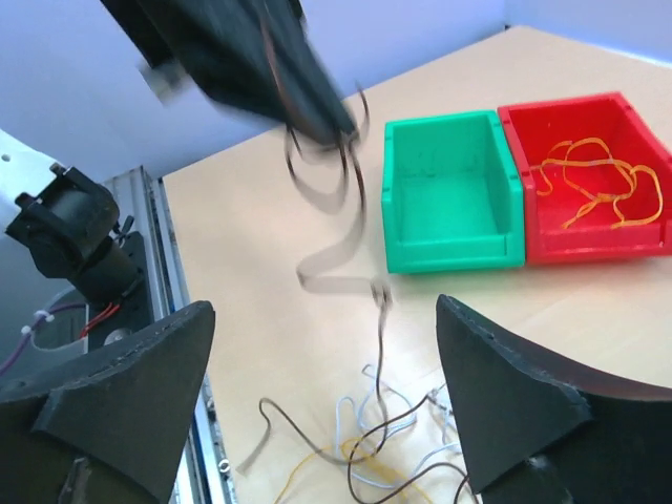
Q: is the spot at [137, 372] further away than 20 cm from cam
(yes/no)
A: No
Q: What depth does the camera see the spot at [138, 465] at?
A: Around 9.3 cm
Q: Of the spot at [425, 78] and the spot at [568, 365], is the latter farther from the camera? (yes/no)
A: No
